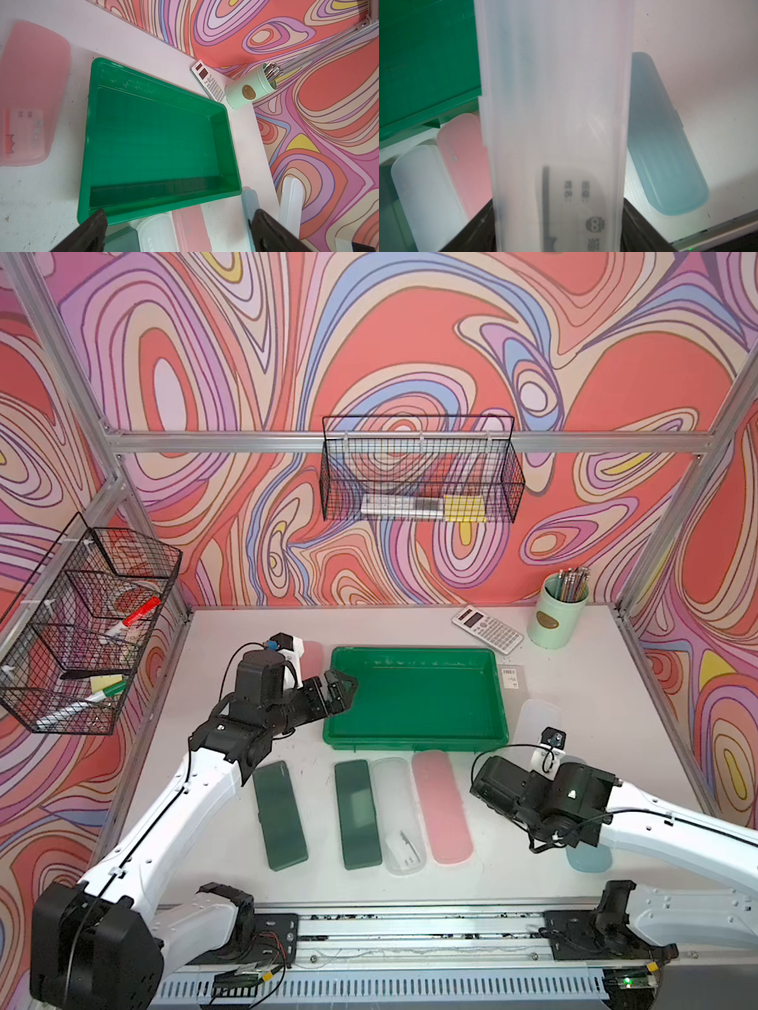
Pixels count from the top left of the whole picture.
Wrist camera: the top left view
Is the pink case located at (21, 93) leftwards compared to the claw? Yes.
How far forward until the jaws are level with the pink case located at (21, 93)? About 15.5cm.
